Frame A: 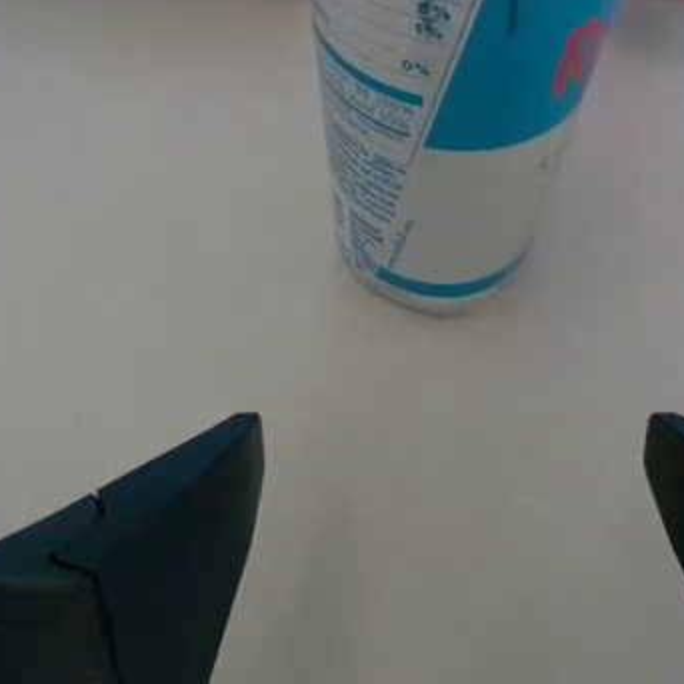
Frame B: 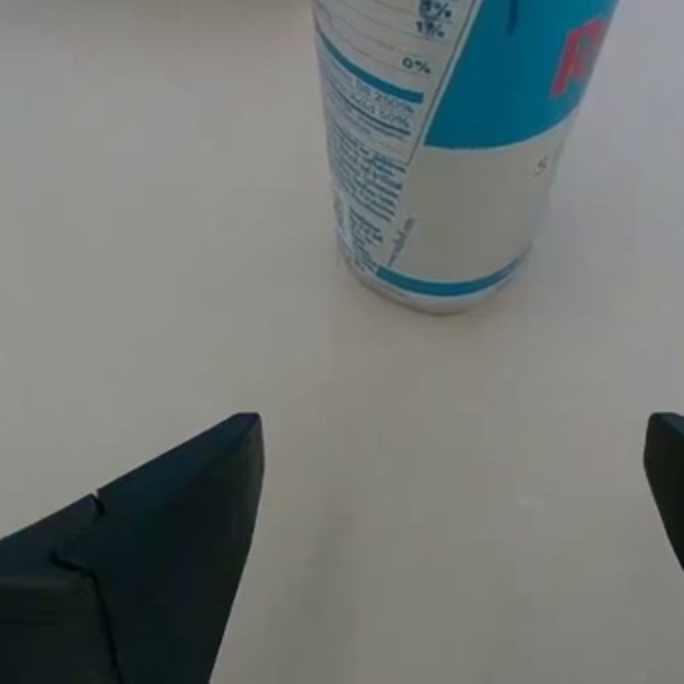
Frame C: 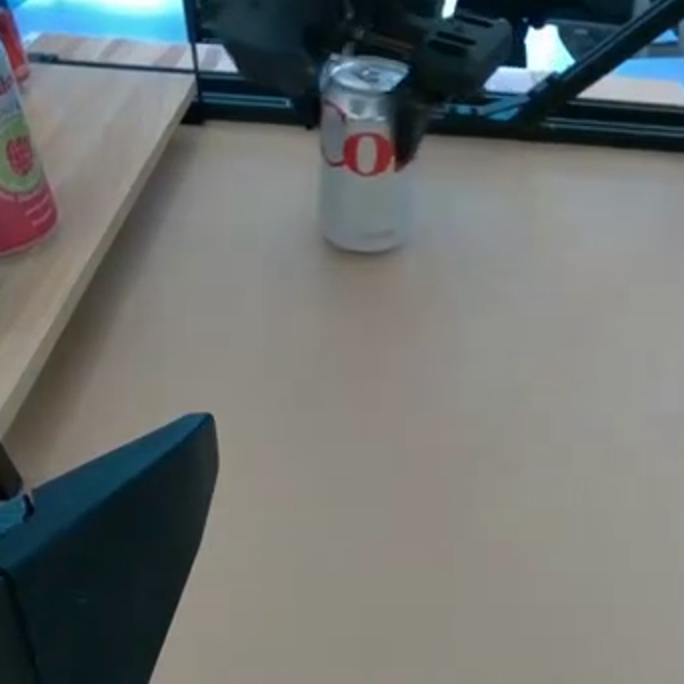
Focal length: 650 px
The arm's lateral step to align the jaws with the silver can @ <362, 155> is 33 mm to the left.
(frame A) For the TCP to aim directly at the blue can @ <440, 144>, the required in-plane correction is 2 mm to the left and 47 mm up.
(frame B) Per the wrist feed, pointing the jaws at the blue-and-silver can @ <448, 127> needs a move up.
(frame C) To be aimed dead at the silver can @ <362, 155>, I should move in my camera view up.
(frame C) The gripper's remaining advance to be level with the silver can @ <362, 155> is 332 mm.
